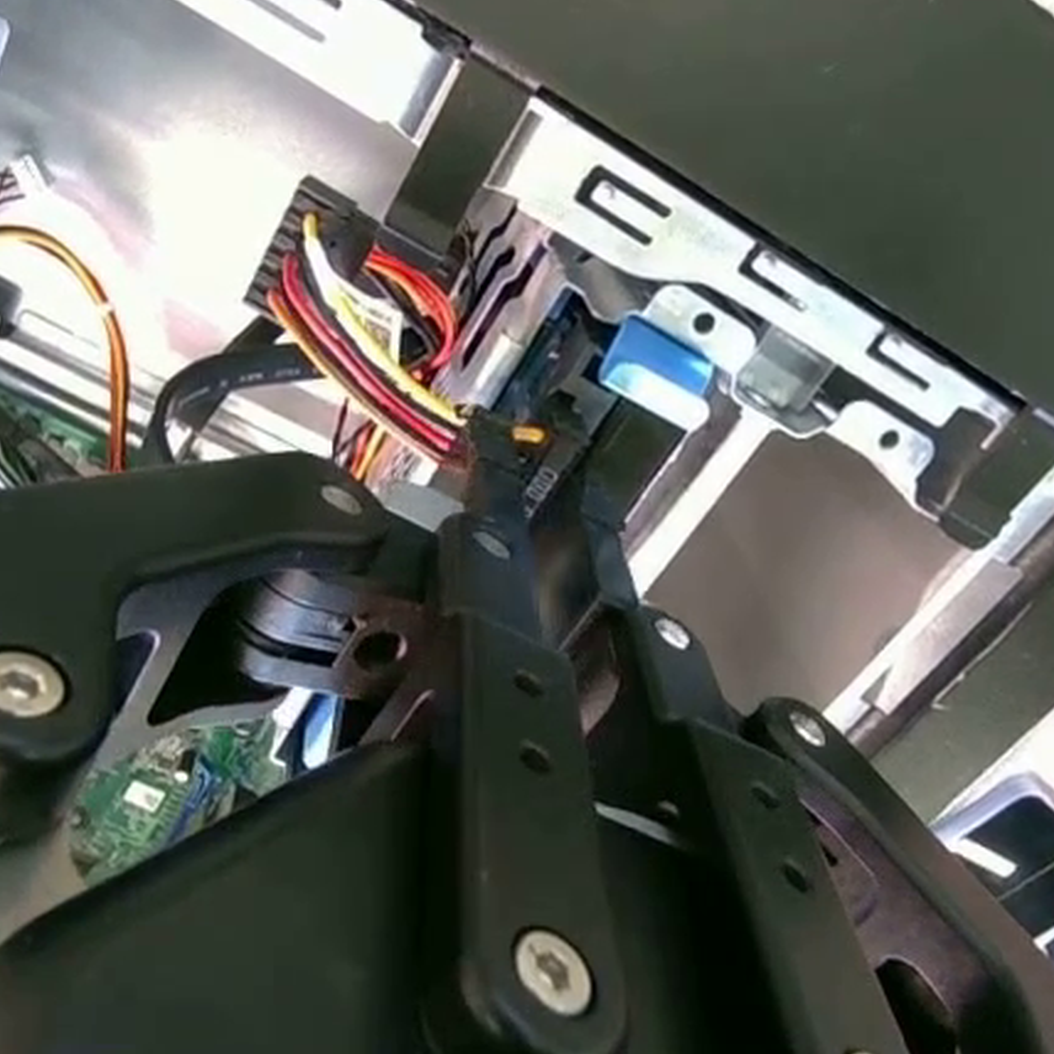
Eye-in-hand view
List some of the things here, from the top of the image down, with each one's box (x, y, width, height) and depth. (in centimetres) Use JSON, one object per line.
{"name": "multicolored wire bundle", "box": [268, 214, 195, 259], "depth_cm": 15.5}
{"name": "black cable bundle", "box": [140, 318, 180, 145], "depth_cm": 17.4}
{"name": "green circuit board", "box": [69, 719, 219, 165], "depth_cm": 37.8}

